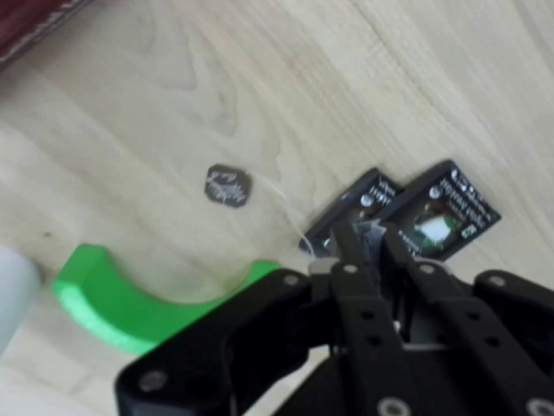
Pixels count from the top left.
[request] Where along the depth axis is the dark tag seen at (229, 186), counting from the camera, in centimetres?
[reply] 26.5 cm
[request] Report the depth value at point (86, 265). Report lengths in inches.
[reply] 11.3 in
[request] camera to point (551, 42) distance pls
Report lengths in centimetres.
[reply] 21.3 cm
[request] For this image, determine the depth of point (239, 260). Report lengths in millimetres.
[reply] 304 mm
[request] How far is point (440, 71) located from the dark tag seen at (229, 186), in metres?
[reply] 0.138 m
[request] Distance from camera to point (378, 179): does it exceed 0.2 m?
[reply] Yes
